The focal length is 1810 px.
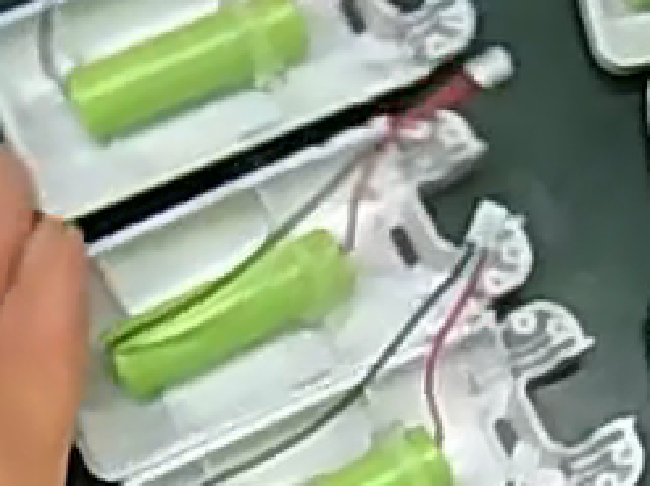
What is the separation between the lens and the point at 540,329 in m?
0.351

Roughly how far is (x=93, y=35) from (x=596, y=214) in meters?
0.108

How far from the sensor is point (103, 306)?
359 millimetres

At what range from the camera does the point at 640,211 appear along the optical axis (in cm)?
36.9

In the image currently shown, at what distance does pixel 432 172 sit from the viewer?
365 millimetres

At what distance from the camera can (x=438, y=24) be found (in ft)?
1.221

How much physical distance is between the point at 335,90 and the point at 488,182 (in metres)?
0.037

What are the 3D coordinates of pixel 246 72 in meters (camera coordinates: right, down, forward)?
(-0.016, -0.034, 0.372)

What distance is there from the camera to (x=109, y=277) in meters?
0.359

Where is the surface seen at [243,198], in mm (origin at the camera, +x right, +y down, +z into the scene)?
(-16, -9, 361)

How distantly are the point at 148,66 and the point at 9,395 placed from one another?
77 millimetres

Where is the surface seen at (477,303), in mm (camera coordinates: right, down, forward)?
(30, 12, 356)

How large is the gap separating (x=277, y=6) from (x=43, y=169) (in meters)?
0.057

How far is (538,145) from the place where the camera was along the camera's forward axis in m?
0.374

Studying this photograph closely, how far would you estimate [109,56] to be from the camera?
372 mm

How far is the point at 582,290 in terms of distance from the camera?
36.8cm

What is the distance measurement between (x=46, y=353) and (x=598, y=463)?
0.106 meters
